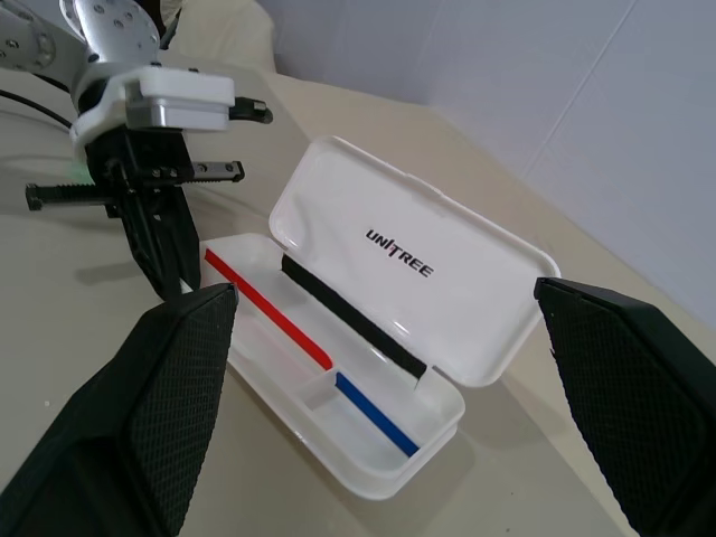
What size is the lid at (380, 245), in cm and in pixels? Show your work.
Physical size ≈ 20.1 cm
Edges: (285, 188), (528, 334)
Size in the image = √((528 − 285)² + (334 − 188)²) = 283 px
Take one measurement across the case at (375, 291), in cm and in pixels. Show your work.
Physical size ≈ 17.0 cm
Edges: (266, 401), (462, 205)
Size in the image = √((462 − 266)² + (401 − 205)²) = 277 px
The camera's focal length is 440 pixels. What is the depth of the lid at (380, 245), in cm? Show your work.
Depth = focal length × physical size / size in the image = 440 × 20.1 / 283 = 31.3 cm
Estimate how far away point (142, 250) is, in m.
0.250
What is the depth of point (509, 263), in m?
0.272
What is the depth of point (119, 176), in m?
0.246
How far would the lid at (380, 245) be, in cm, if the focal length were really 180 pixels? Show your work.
Depth = focal length × physical size / size in the image = 180 × 20.1 / 283 = 12.8 cm
